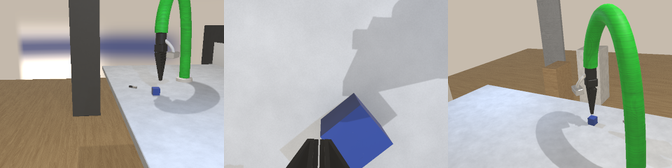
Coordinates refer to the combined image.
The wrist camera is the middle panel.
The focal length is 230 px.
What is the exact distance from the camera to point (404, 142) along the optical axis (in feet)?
0.60

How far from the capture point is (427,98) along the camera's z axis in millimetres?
178

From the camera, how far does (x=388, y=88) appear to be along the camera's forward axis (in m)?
0.17

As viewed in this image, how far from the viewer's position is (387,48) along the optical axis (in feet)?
0.56

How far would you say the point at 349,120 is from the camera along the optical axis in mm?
144

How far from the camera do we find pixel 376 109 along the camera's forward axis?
178mm

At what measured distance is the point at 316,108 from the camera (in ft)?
0.57

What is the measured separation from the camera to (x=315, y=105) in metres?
0.17

